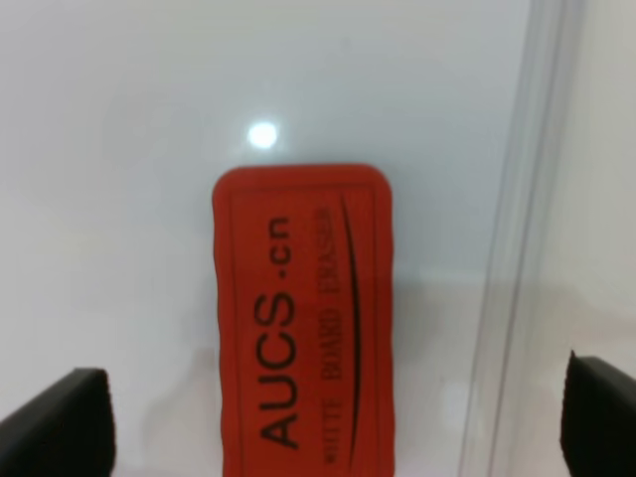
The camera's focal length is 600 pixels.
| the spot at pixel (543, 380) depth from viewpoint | 9.3 inches. |
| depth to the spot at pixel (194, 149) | 8.7 inches. |
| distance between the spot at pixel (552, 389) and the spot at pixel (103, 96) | 7.9 inches. |
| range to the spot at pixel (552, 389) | 9.3 inches. |
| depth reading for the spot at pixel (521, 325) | 9.2 inches. |
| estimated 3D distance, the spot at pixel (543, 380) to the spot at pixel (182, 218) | 6.0 inches. |
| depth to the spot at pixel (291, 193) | 8.0 inches. |
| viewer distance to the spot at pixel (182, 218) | 8.8 inches. |
